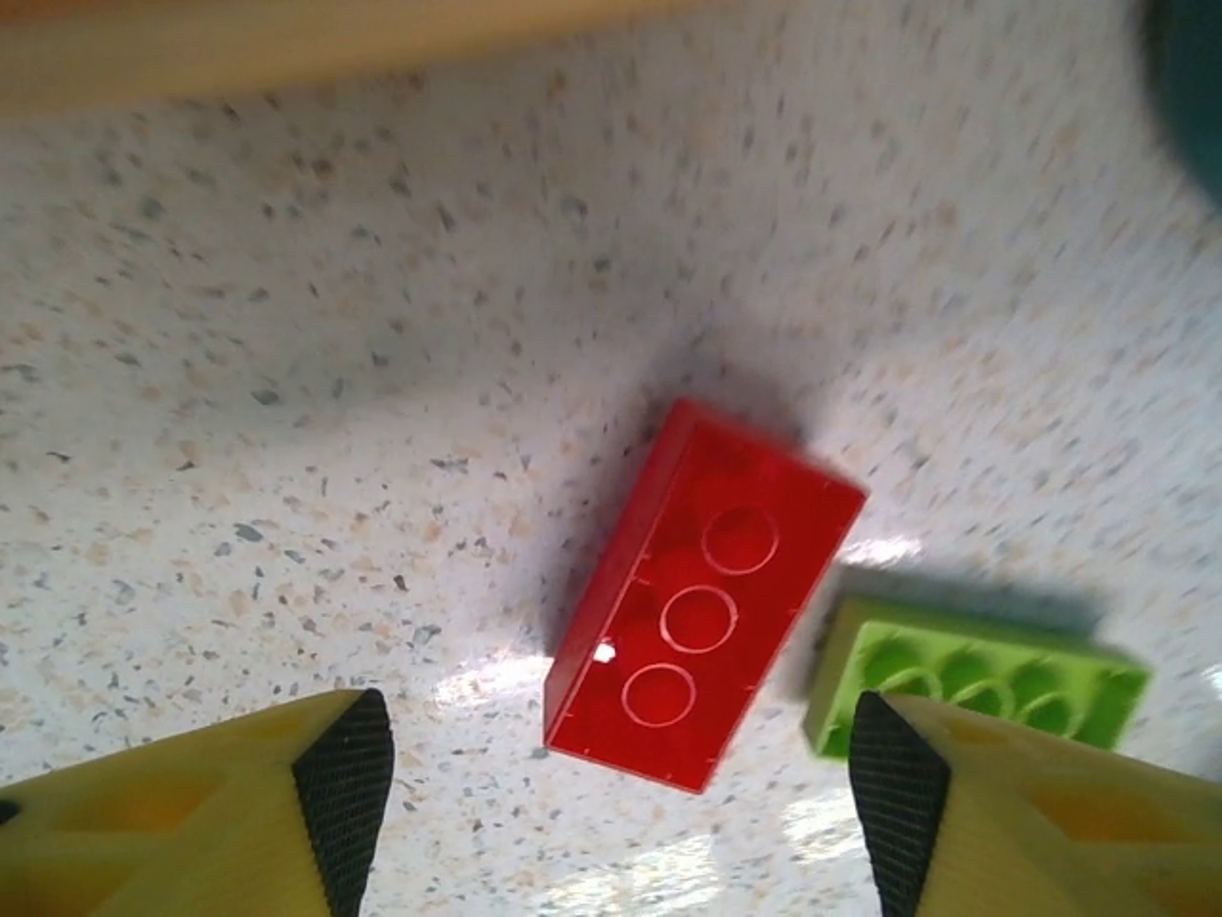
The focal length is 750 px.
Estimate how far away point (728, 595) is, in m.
0.126
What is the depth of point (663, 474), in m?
0.126
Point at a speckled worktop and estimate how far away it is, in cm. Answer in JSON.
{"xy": [287, 478], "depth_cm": 13.6}
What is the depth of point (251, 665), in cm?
14.6
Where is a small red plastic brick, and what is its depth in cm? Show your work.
Position in the image: (703, 595)
Edge pixels: (617, 769), (774, 439)
Size in the image = sqrt((774 - 617)^2 + (769 - 439)^2) = 365 px
Actual size: about 6.6 cm
Distance = focal length * actual size / size in the image = 750 * 6.6 / 365 = 13.6 cm
